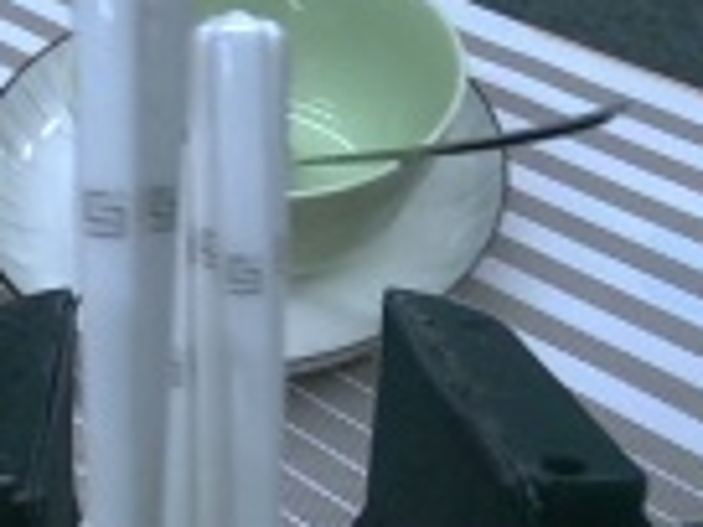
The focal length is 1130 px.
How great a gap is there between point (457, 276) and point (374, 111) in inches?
2.73

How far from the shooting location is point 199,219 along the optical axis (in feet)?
0.481

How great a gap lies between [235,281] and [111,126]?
49 mm

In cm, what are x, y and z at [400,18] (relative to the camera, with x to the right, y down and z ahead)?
(1.4, -7.9, 37.7)

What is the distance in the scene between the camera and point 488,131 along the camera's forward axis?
39.4 centimetres

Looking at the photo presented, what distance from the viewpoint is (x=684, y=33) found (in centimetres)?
142.2

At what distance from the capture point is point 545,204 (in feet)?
1.365

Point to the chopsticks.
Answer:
[178, 209]

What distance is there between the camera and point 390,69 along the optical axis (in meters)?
0.382

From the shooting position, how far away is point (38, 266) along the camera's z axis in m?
0.367

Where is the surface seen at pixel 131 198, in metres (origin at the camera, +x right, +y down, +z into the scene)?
(-0.020, -0.006, 0.101)

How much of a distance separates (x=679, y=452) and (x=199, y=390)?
238 mm

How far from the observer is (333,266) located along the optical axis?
14.20 inches

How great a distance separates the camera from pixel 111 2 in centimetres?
10.9

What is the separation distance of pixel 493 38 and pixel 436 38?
0.377ft
